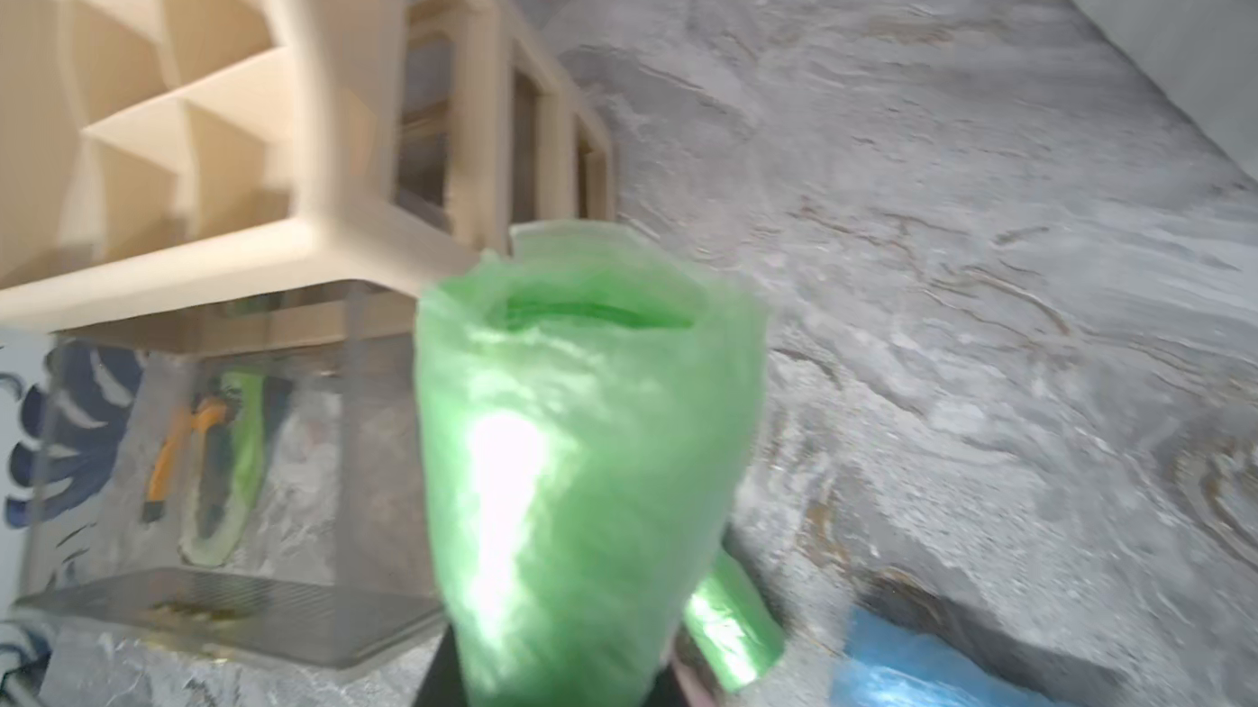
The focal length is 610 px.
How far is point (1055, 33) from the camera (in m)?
0.321
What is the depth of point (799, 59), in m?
0.382
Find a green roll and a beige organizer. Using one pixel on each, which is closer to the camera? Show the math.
Green roll: at (739, 638), depth ≈ 28.9 cm
Beige organizer: at (193, 154), depth ≈ 20.3 cm
Compare the depths: 20.3 < 28.9
Closer: beige organizer
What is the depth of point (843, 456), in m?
0.317
